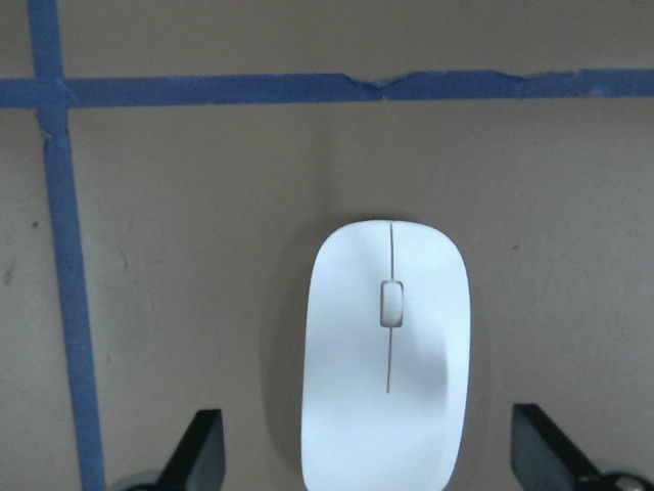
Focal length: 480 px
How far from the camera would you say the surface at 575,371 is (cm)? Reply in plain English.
Estimated at 19.1 cm.

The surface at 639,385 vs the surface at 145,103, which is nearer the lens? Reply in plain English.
The surface at 145,103.

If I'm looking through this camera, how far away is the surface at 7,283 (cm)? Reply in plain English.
Roughly 17.6 cm from the viewpoint.

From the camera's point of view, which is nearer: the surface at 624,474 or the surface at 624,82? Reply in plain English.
That's the surface at 624,82.

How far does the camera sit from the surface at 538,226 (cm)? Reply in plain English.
I'd say 18.0 cm.

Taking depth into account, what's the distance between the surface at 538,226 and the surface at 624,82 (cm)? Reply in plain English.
Estimated: 6.0 cm.

